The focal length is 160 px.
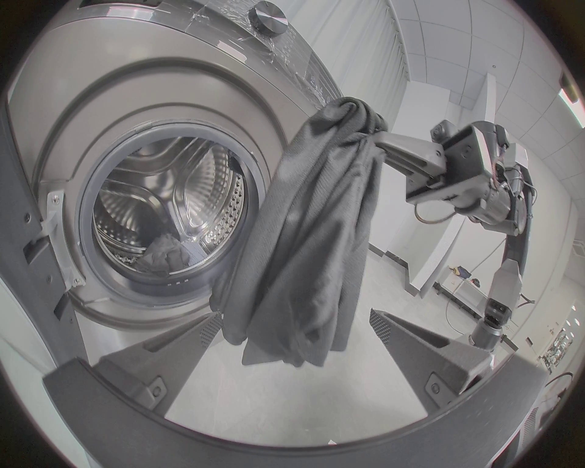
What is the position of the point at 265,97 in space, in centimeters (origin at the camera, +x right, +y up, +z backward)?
(-4.0, 20.4, -19.1)

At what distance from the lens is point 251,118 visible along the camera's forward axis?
20.3 cm

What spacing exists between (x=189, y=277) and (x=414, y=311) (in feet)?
5.584

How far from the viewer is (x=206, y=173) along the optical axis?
0.488 meters

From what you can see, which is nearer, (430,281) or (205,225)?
(205,225)

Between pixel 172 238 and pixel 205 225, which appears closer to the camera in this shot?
pixel 172 238

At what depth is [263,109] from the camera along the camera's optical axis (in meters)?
0.203

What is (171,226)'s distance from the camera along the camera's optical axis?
17.83 inches

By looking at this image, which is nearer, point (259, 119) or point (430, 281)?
point (259, 119)

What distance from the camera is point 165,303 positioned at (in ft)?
0.780

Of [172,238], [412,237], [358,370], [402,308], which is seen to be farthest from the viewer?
[412,237]

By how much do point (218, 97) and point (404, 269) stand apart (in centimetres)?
283.6

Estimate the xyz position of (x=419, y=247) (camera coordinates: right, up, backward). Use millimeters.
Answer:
(1685, -196, -1744)

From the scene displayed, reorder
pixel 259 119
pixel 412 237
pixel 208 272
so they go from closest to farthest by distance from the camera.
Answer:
1. pixel 259 119
2. pixel 208 272
3. pixel 412 237

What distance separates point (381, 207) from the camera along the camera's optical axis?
2.189 meters

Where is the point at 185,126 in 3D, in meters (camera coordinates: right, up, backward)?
(-0.127, 0.127, -0.143)

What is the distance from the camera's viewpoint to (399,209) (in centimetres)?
206.2

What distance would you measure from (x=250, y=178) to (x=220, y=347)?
0.576 metres

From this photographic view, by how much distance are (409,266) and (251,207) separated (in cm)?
232.5

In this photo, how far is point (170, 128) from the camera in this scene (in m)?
0.132

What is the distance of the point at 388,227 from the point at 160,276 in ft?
8.580

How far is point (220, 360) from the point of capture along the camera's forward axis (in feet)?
1.371

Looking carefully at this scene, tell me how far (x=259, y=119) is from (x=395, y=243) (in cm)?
266.0
